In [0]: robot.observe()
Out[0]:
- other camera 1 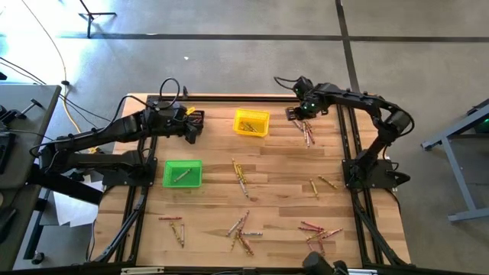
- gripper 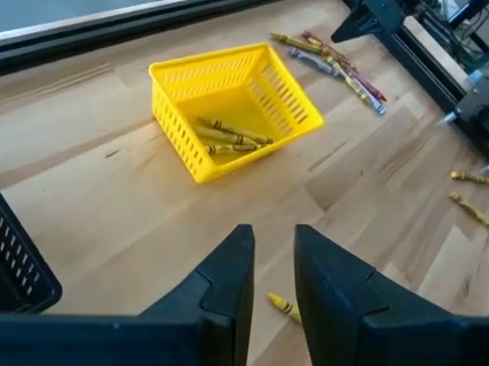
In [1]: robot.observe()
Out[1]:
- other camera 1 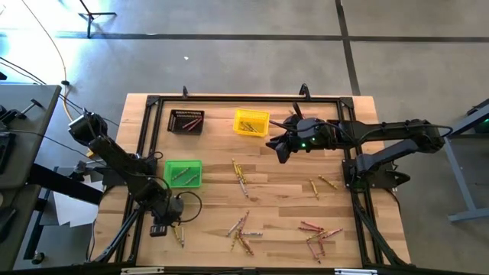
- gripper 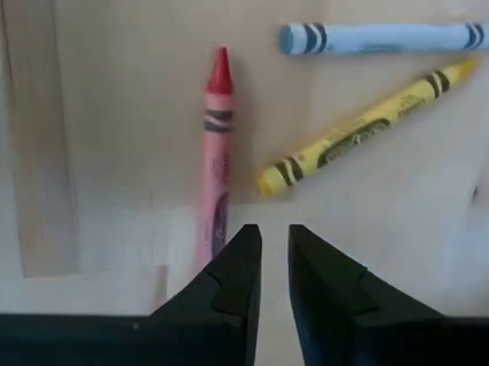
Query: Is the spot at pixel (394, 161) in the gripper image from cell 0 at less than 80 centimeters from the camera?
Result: Yep
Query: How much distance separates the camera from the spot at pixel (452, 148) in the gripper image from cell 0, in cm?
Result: 58.8
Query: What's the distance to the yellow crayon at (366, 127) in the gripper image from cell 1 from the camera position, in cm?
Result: 13.1
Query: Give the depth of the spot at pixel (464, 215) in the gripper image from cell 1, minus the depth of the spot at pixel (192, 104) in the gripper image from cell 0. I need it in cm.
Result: -21.3
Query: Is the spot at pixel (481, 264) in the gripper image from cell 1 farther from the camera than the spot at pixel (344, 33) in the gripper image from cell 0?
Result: Nope
